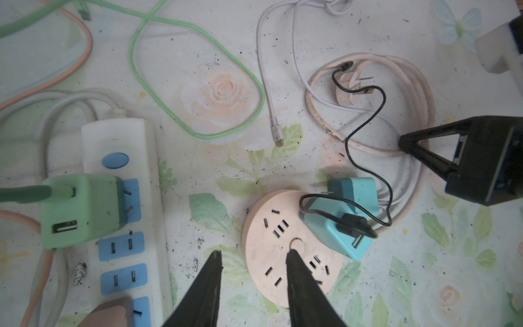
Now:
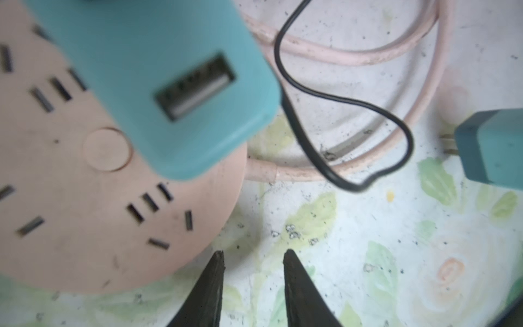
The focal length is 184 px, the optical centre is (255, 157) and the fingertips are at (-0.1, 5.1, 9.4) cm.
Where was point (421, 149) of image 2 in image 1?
[422, 207]
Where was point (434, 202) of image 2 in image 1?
[434, 242]
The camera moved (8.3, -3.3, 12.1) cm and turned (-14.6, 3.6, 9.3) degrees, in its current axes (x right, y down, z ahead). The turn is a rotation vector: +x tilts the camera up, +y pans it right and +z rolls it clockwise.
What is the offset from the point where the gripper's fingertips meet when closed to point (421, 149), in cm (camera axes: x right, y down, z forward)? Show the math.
Match in image 1: (422, 207)
Lens distortion: small, but non-square pixels can throw off triangulation
Estimated depth ≈ 13.8 cm
Right of the camera = (x - centre x) * depth / focal length = (421 - 255) * 13.8 / 184 = 12.5 cm
Down from the camera = (y - centre y) * depth / focal length = (149 - 157) * 13.8 / 184 = -0.6 cm
Offset = (right, down, depth) - fingertips = (12.5, -0.6, 13.8) - (-0.1, 5.1, 9.4) = (12.6, -5.7, 4.4) cm
Between the fingers? no
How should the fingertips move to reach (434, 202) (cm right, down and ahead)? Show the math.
Match in image 1: (434, 242)
Lens distortion: small, but non-square pixels can throw off triangulation
Estimated depth ≈ 14.6 cm
Right of the camera ≈ 14.3 cm
Down from the camera ≈ 3.4 cm
Offset = (right, down, depth) - fingertips = (14.3, 3.4, 14.6) - (-0.1, 5.1, 9.4) = (14.4, -1.7, 5.2) cm
Between the fingers? no
